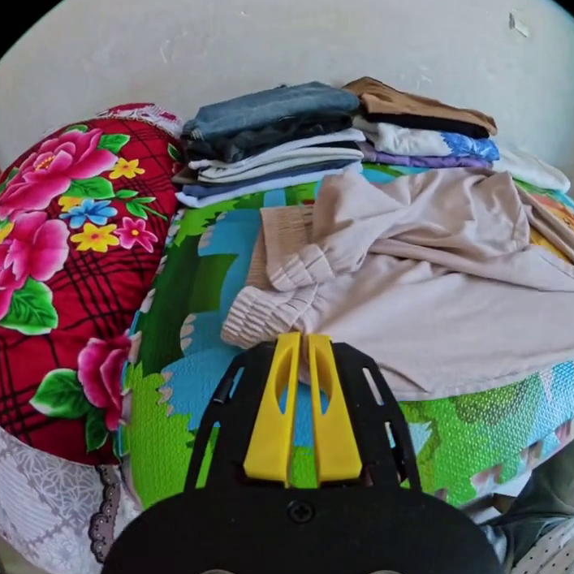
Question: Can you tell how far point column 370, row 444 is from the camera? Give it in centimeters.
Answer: It's 5.7 cm away.

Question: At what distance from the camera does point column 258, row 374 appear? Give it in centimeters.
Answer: The depth is 8.8 cm.

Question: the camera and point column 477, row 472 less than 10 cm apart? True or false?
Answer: false

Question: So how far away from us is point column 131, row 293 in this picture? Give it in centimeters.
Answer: About 28.4 cm.

